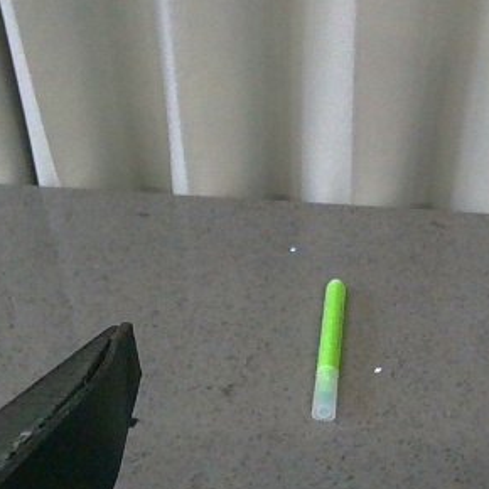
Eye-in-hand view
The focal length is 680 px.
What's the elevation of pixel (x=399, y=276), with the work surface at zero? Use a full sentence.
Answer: Relative to the work surface, the height of pixel (x=399, y=276) is 0.0 centimetres.
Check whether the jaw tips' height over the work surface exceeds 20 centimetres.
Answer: Yes.
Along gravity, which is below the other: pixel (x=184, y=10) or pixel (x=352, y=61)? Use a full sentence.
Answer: Of pixel (x=184, y=10) and pixel (x=352, y=61), pixel (x=352, y=61) is lower.
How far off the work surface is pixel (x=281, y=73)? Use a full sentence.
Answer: Pixel (x=281, y=73) is 12.5 centimetres above the work surface.
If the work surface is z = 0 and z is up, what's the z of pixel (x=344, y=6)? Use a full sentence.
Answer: Measured up from the work surface, pixel (x=344, y=6) is at 20.0 centimetres.
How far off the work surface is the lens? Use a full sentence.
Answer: The lens's height over the work surface is 34.5 centimetres.
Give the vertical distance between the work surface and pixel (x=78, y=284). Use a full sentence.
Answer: Relative to the work surface, the height of pixel (x=78, y=284) is 0.0 centimetres.
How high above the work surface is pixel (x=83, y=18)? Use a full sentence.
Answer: Measured up from the work surface, pixel (x=83, y=18) is at 17.2 centimetres.
